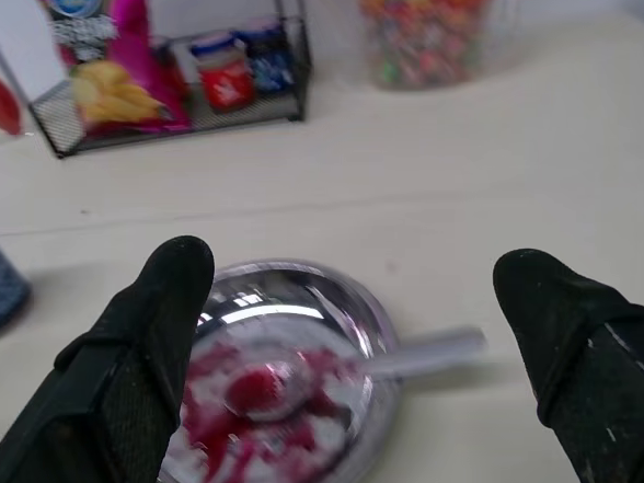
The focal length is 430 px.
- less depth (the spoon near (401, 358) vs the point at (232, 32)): spoon near (401, 358)
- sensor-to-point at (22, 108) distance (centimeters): 59.6
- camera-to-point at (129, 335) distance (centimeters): 6.5
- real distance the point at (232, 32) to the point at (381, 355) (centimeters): 45.2
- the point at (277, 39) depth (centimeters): 50.4
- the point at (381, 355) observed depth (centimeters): 19.6
